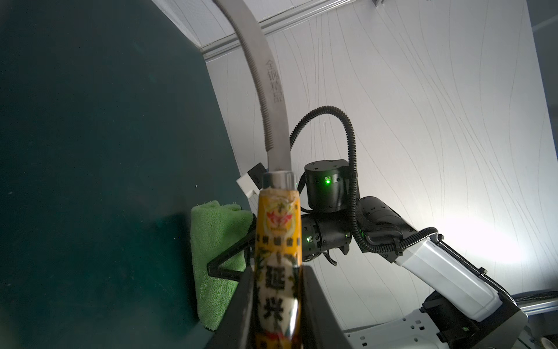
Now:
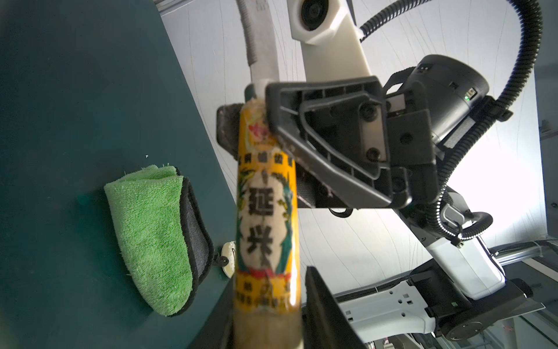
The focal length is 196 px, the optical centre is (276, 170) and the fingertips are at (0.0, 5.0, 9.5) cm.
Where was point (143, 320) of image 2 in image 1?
[192, 327]
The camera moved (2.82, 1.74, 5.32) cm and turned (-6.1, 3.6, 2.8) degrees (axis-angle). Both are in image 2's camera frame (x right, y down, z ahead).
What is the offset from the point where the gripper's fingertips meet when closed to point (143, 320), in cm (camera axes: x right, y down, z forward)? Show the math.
Same point in image 1: (192, 327)
Lens distortion: small
With the camera's turn undone = (192, 327) rotated by (6.1, -3.6, -2.8) degrees = (191, 303)
Parallax in x = 191 - 143 = 48 px
Pixels from centre = 191 - 276 = -85 px
Depth = (focal length * move right - pixels from centre * move ahead) / parallax = (196 * 2.82 - (-85) * 5.32) / 48 = (552.72 - (-452.2)) / 48 = 1004.92 / 48 = 20.9 cm
Right of the camera ~ -14.3 cm
Down from the camera ~ 15.1 cm
From the fingertips = (right, down, depth) - fingertips = (-14.3, 15.1, 20.9) - (0.0, 5.0, 9.5) = (-14.3, 10.1, 11.4) cm
Is that point where the fingertips would close? no
